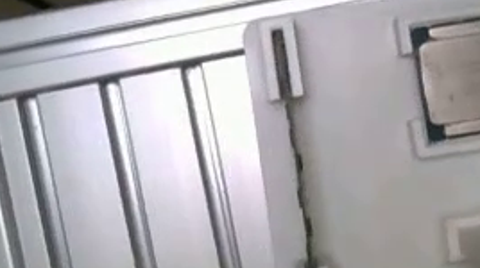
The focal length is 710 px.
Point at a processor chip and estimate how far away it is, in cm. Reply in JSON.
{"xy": [466, 58], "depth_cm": 31.5}
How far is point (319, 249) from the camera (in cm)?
32.7
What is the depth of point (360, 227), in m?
0.327
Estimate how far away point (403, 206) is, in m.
0.327
